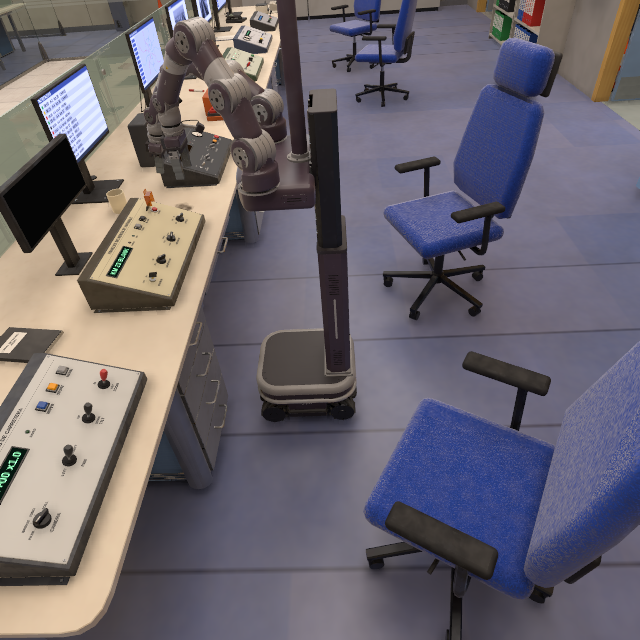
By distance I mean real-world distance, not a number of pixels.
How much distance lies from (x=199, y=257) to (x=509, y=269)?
2.00m

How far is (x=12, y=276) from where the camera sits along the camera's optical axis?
197.0cm

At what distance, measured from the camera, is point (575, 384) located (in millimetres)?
2312

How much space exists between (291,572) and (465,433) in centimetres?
83.0

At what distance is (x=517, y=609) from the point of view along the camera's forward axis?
63.57 inches

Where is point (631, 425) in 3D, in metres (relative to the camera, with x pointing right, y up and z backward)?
(0.601, -0.204, -0.920)

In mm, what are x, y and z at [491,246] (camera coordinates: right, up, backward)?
(1163, 499, -3232)

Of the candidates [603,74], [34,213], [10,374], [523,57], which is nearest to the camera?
[10,374]

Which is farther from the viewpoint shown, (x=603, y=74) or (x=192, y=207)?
(x=603, y=74)

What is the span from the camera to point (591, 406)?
1.20m

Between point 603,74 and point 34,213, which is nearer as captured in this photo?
point 34,213

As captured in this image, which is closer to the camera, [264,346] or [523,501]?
[523,501]

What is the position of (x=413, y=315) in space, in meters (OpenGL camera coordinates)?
(0.527, 0.025, -2.688)

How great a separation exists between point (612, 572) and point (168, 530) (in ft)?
5.41

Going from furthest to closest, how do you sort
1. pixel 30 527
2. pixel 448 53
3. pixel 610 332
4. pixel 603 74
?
1. pixel 448 53
2. pixel 603 74
3. pixel 610 332
4. pixel 30 527

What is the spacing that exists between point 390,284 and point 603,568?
5.792 ft

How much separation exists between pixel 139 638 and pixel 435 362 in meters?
1.72

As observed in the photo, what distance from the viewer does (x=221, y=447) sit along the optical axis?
2169 millimetres

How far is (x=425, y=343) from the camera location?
2583 millimetres

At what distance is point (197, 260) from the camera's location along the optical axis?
6.475ft

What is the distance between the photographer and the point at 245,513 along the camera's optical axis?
192.8 cm

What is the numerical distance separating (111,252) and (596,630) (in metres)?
2.13

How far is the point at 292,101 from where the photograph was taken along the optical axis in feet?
4.76
